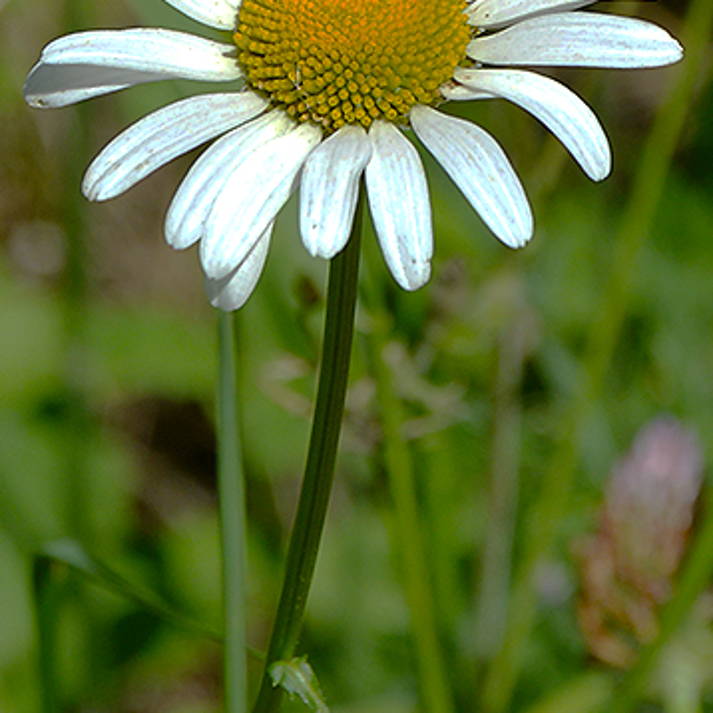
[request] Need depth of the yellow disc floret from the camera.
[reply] 189 millimetres.
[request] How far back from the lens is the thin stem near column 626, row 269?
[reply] 277 millimetres.
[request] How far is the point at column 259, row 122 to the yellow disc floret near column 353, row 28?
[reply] 9 millimetres.
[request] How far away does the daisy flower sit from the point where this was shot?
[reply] 190 millimetres.
